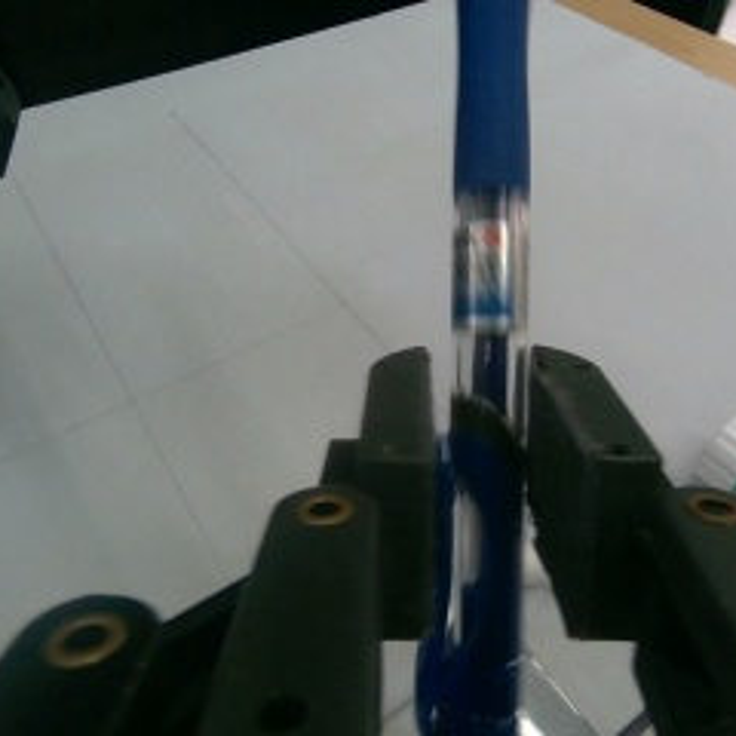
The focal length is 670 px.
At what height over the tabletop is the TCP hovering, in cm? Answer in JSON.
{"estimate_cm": 10.2}
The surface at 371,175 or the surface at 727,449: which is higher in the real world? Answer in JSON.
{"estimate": "surface at 727,449"}
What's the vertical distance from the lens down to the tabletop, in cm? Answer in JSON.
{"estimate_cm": 19.2}
